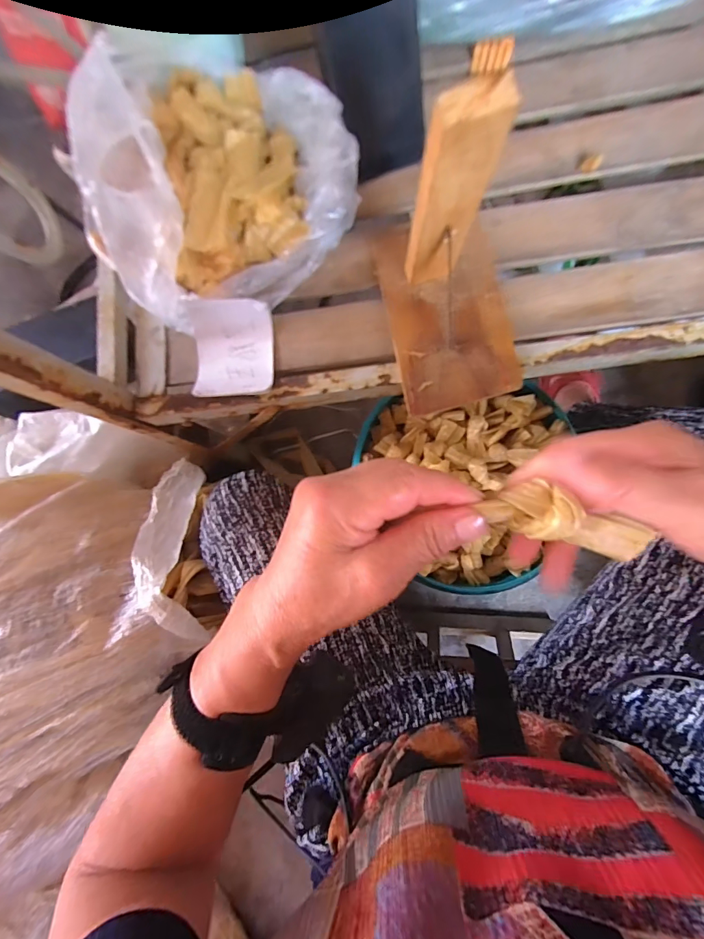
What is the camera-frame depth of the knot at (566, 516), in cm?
19.1
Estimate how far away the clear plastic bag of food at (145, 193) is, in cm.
37.2
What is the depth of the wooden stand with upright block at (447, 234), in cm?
28.7
